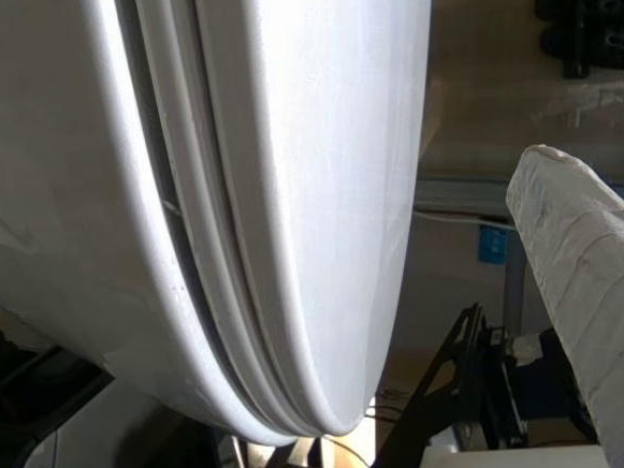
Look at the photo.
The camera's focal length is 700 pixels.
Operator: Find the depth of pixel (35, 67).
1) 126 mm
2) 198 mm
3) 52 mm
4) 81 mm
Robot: 2
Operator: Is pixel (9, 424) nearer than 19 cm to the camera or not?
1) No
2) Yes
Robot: 1
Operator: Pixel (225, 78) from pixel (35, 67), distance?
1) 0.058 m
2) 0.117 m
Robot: 1
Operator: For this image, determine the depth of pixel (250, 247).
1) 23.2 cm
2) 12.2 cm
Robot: 1
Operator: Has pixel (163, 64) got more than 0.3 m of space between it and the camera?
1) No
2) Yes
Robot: 1
